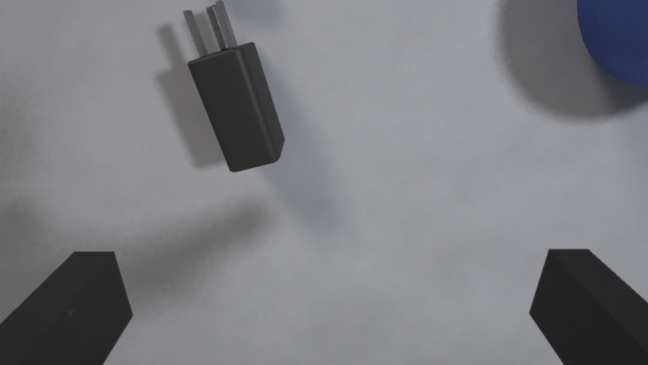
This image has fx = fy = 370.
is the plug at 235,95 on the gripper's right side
no
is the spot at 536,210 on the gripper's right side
yes
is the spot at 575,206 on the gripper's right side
yes
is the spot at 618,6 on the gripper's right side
yes
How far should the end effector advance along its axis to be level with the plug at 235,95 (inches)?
about 2.9 inches
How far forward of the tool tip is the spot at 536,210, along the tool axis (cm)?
about 10.5 centimetres
